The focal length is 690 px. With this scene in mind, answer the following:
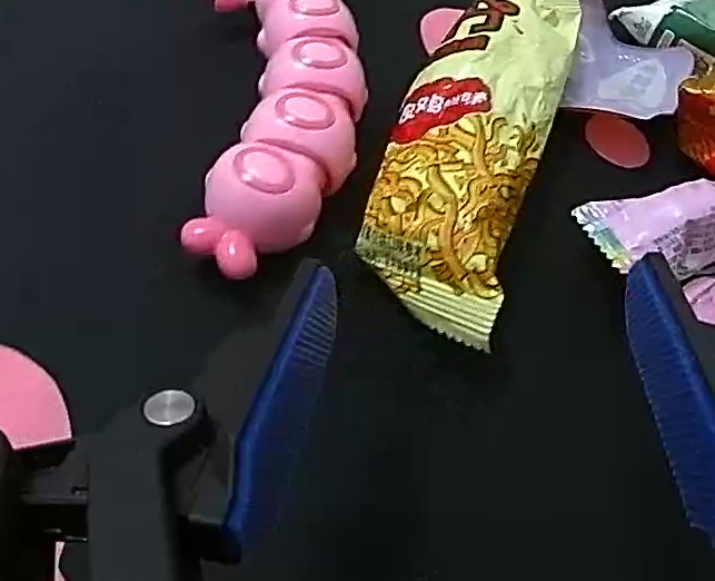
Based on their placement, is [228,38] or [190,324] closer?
[190,324]

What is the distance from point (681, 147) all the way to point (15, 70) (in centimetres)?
24.7

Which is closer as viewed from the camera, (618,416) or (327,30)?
(618,416)

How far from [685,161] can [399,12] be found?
130 millimetres

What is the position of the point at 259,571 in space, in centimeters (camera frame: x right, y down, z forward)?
(-2.4, 6.4, 14.5)

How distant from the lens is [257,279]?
0.183 metres

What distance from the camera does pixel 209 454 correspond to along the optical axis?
0.081 m

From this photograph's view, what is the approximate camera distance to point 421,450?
6.60 inches

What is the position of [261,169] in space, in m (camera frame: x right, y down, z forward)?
(-0.025, -0.030, 0.173)

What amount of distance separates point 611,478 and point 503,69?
126 millimetres

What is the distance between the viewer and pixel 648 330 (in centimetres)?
10.2

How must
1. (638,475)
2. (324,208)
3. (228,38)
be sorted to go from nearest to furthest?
1. (638,475)
2. (324,208)
3. (228,38)

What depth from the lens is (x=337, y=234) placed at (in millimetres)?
196

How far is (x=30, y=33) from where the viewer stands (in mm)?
213

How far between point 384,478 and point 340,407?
20mm

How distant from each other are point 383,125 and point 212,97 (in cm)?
5.8

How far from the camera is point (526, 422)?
0.577 ft

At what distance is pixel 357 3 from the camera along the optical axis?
256mm

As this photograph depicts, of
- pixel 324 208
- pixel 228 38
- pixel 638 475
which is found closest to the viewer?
pixel 638 475

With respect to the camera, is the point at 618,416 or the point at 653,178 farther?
the point at 653,178

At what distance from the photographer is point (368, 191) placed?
0.678 ft

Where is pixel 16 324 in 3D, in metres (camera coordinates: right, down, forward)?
(-0.088, 0.014, 0.162)

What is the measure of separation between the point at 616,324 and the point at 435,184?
73 mm
